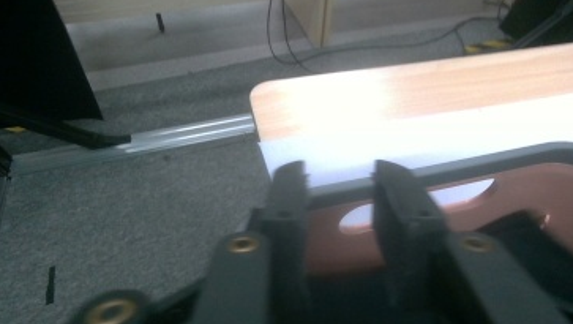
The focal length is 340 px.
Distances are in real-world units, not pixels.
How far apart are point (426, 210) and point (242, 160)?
105.9cm

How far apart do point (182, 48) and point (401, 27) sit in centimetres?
103.9

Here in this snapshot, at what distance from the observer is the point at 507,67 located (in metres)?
0.381

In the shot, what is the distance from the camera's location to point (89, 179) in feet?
3.518

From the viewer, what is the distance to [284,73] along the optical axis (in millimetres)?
1416

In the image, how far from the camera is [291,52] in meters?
1.506

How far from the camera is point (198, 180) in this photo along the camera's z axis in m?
1.071

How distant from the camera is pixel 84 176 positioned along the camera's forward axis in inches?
42.44

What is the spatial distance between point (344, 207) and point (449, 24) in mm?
1884

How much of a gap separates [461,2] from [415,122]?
1.969m

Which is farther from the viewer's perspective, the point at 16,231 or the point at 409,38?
the point at 409,38

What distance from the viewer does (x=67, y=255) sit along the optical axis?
3.017ft

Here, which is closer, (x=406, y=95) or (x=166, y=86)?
(x=406, y=95)

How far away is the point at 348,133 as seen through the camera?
280 millimetres

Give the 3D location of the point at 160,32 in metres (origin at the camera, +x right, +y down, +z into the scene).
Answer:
(-0.566, -0.583, 1.586)

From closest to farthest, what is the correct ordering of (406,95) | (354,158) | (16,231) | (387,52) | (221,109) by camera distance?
(354,158) < (406,95) < (16,231) < (221,109) < (387,52)

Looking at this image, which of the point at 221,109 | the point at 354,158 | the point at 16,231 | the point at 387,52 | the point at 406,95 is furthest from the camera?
the point at 387,52

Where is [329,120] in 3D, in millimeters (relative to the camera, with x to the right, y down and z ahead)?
(40, -38, 321)

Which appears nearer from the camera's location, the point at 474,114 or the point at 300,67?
the point at 474,114

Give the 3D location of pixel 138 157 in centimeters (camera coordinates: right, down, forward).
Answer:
(-47.4, -1.5, 112.7)

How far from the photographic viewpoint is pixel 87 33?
1.570 m

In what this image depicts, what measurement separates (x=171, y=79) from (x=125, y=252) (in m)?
0.720

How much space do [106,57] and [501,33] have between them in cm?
184.0
